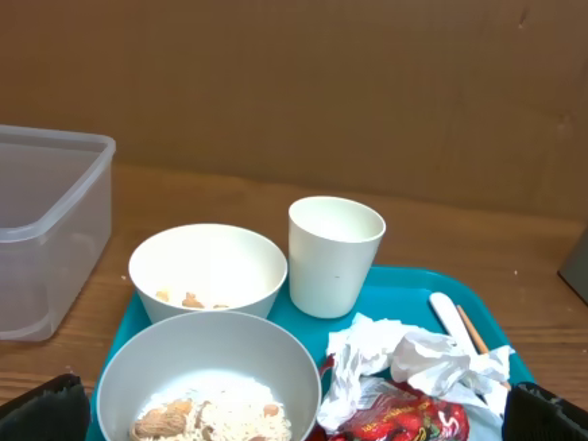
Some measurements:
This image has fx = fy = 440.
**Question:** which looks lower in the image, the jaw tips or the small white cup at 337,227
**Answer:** the jaw tips

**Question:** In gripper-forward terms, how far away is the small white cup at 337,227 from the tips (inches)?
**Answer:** 10.9 inches

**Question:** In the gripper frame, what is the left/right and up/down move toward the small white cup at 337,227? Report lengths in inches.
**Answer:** right by 1.4 inches / down by 3.3 inches

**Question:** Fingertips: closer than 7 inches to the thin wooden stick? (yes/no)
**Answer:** no

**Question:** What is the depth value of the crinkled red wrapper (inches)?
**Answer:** 8.4 inches

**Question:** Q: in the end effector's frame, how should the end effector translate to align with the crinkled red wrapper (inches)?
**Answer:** right by 2.0 inches / down by 4.2 inches

